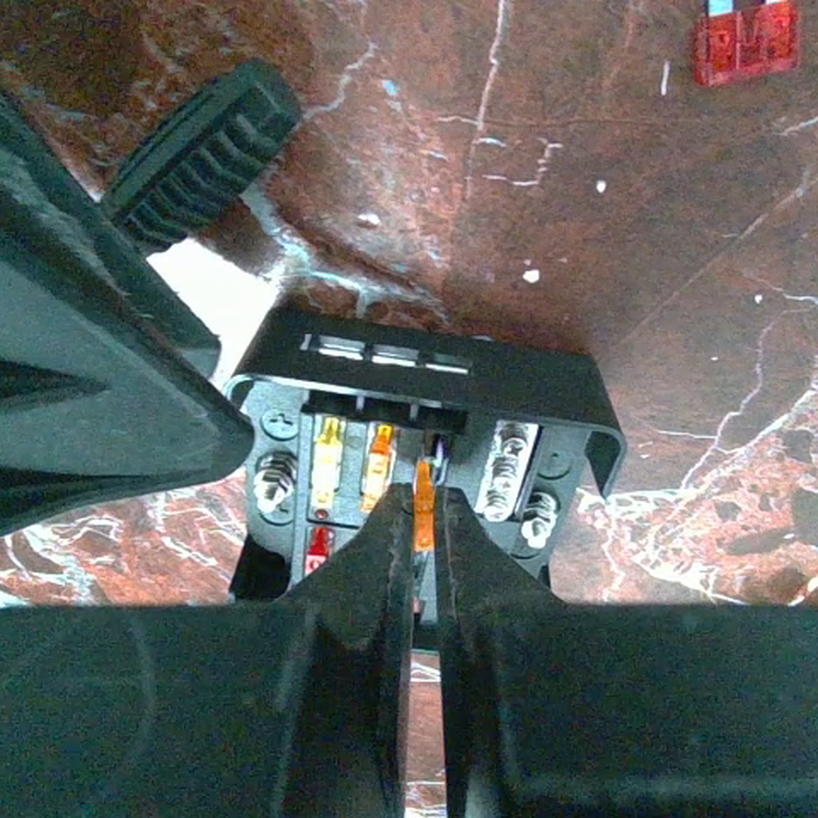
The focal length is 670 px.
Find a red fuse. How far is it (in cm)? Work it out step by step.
Pixel: (740, 43)
Endpoints: (694, 43), (798, 43)
Size in pixels = 798 - 694 = 104 px
Physical size ≈ 1.9 cm
Distance from the camera = focal length × physical size / size in pixels = 670 × 1.9 / 104 = 12.2 cm
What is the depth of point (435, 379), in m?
0.146
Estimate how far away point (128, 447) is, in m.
0.108
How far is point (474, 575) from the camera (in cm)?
9.2
